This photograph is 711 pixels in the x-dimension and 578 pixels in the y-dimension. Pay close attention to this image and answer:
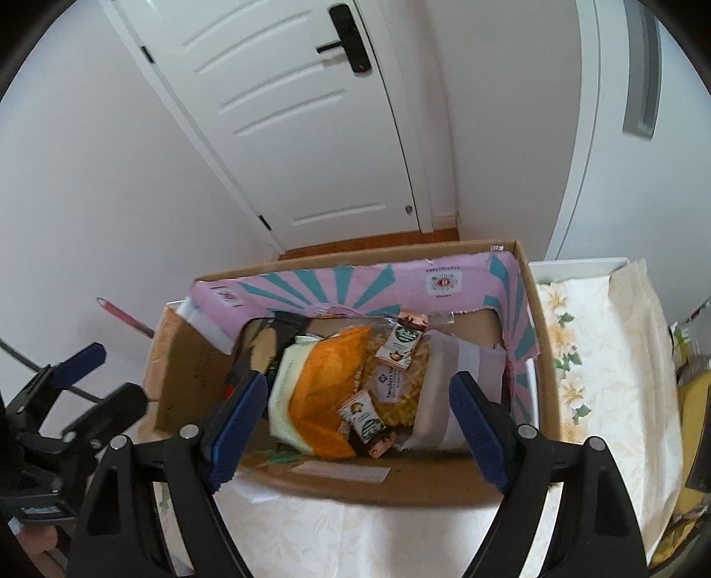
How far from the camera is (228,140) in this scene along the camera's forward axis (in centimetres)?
88.9

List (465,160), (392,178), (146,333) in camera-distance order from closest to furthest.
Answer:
(146,333)
(465,160)
(392,178)

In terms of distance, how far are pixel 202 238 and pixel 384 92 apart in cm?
89.9

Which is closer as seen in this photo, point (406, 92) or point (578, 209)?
point (578, 209)

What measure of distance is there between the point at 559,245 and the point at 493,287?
12.2 centimetres

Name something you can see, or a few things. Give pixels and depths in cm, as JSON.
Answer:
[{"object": "white door", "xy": [311, 125], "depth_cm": 84.9}]

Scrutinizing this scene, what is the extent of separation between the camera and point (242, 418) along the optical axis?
0.083 meters

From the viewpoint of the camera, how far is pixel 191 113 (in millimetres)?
744

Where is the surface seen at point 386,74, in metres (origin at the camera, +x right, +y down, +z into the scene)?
(0.099, -0.748, 0.651)

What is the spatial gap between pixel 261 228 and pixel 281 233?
11.3 cm

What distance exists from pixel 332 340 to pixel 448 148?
99.6 cm

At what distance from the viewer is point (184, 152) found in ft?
2.730

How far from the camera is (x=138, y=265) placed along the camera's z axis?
68.9cm

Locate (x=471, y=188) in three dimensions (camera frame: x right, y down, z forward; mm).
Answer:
(338, -337, 701)

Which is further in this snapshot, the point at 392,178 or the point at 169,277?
the point at 392,178

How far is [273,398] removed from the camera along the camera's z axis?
216 mm

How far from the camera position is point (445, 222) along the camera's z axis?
1.240 metres

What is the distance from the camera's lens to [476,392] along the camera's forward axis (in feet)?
0.297
